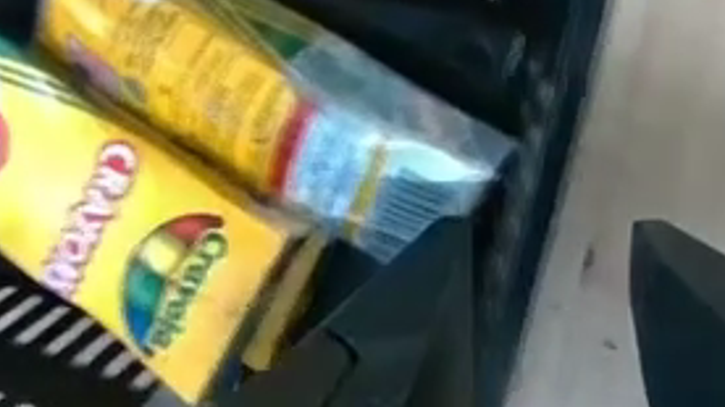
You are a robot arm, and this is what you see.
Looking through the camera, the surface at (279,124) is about 15.0 cm away.
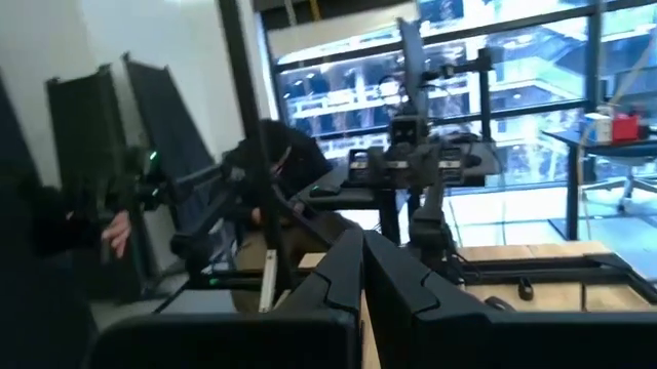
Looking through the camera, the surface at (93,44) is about 236.1 cm away.
